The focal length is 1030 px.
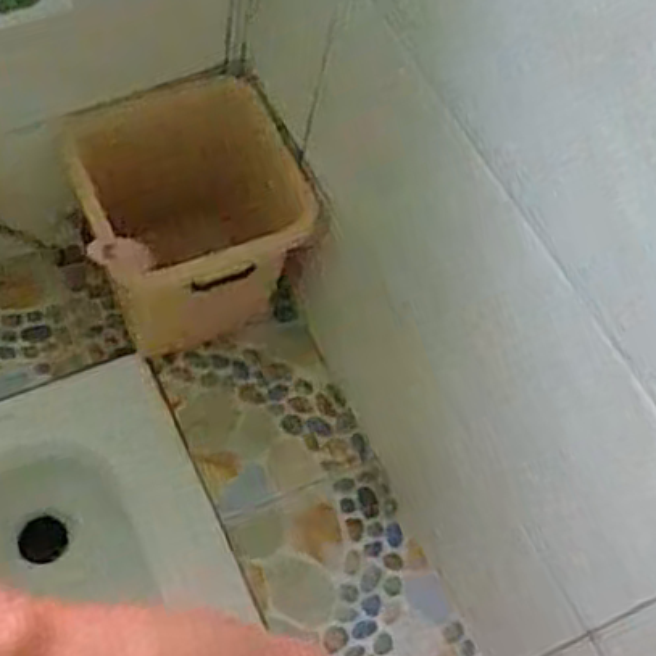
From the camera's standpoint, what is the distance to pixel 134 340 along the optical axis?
136.9cm

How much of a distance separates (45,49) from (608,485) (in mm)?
870

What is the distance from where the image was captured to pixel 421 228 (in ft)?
4.620

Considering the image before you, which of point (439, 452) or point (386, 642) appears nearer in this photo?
point (386, 642)

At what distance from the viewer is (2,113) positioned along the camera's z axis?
1167 millimetres

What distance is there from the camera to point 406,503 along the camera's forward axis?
1417 mm

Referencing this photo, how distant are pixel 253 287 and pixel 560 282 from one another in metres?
0.402

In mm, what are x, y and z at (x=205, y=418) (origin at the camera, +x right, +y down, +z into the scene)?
(-165, 121, 1375)

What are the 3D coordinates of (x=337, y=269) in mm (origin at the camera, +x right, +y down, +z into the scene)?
(11, -81, 1438)

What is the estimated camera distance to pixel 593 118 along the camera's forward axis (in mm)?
1302

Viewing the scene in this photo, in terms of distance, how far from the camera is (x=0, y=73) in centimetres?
111.4

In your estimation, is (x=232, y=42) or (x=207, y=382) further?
(x=207, y=382)

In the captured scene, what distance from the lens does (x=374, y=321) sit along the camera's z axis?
144.7 centimetres

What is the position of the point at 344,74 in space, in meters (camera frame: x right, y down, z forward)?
(0.019, -0.323, 1.316)

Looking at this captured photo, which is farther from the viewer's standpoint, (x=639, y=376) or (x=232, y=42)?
(x=639, y=376)

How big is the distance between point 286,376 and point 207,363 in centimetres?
10.9

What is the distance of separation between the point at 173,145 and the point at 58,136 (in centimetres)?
14.7

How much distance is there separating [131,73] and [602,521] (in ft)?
2.643

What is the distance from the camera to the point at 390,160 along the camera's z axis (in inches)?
54.35

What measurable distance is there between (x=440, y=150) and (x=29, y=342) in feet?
2.006

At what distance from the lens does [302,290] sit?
1449 mm
